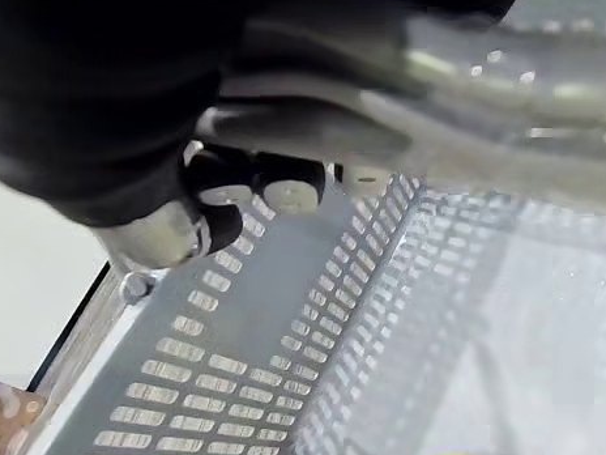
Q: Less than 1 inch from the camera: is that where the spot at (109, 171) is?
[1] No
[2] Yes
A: 1
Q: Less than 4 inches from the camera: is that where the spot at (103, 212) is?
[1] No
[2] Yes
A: 2
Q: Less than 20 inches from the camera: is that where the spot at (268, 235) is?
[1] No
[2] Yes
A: 2
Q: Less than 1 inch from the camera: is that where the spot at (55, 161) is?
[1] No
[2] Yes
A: 1
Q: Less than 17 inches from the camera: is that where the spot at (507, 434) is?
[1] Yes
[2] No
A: 1
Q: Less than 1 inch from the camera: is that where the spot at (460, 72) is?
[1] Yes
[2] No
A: 2
